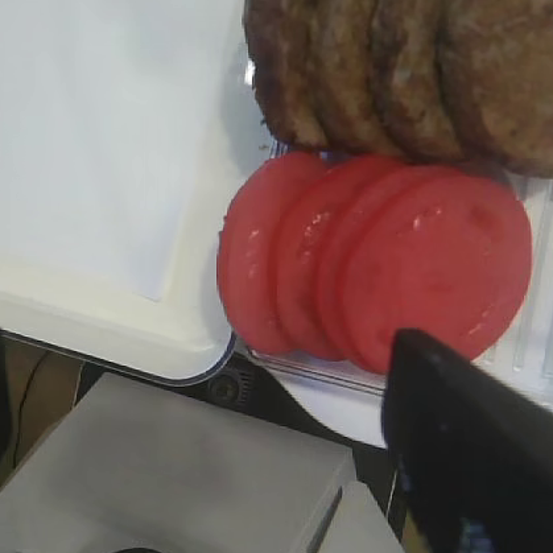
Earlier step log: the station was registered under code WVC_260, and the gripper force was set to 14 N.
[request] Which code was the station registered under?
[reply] WVC_260
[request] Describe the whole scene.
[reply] Overlapping red tomato slices lie beside a row of browned, patty-like pieces on a pale, ridged surface. To the left is a white tray-like surface with rounded corners, and below it is a grey box-like object. A dark, blurry shape covers the lower right corner.
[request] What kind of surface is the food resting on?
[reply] The food is on a pale, ridged, tray-like surface.
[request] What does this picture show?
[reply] It shows a row of overlapping red tomato slices next to a row of browned, patty-like slices, seen from above beside a white tray-like surface.
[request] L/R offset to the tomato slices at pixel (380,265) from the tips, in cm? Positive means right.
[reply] +6.7
